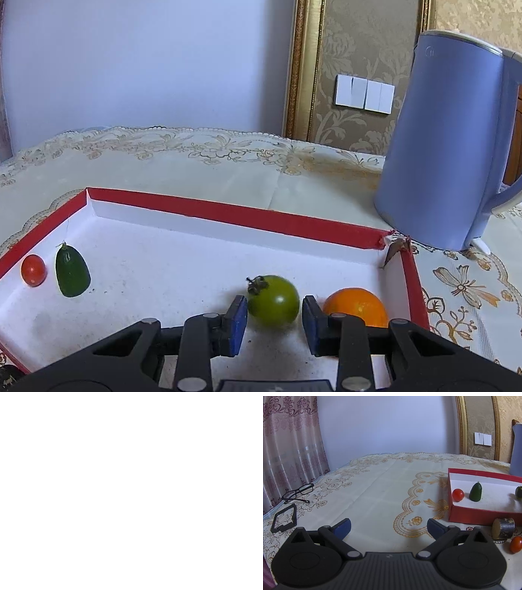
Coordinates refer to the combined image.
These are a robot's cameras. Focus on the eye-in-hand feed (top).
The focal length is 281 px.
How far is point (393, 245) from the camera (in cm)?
22.1
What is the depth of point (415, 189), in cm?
26.6
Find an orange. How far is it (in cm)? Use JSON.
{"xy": [356, 307], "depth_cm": 15.4}
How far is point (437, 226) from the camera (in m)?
0.263
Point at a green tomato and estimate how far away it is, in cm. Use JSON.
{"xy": [274, 300], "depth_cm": 14.2}
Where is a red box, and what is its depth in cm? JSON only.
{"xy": [236, 215], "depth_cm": 23.8}
